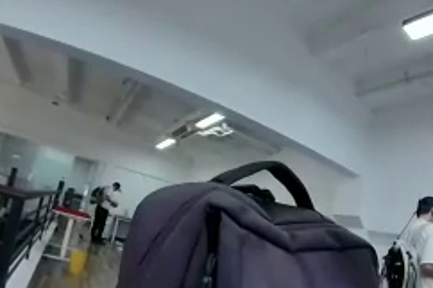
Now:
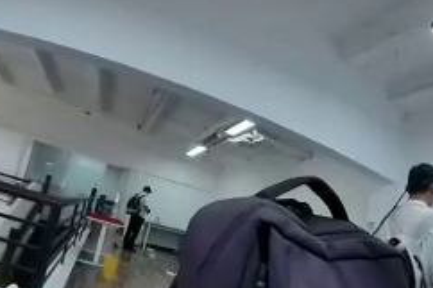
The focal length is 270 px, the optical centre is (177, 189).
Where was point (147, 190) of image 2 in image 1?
[117, 184]
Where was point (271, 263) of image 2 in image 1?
[220, 255]
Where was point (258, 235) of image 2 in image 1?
[206, 221]
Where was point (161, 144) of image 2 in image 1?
[130, 136]
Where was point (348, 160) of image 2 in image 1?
[315, 154]
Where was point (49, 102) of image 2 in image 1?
[15, 92]
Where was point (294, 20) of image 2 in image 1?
[266, 14]
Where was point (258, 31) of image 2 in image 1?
[230, 23]
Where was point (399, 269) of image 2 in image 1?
[368, 261]
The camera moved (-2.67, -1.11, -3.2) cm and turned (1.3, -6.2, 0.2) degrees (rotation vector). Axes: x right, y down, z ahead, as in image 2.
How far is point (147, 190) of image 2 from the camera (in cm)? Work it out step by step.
Match in image 1: (117, 184)
Lens distortion: small
Without the rotation = (117, 184) rotated by (-1.3, 6.2, -0.2) degrees = (147, 190)
Shift in x = 147 − 147 = 0 px, too small to triangulate
Depth by eye ≈ 499.7 cm
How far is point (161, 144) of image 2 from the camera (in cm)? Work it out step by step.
Match in image 1: (130, 136)
Lens distortion: small
Without the rotation = (130, 136) rotated by (-1.3, 6.2, -0.2) degrees = (160, 143)
Shift in x = 160 − 161 = -1 px, too small to triangulate
Depth by eye ≈ 529.9 cm
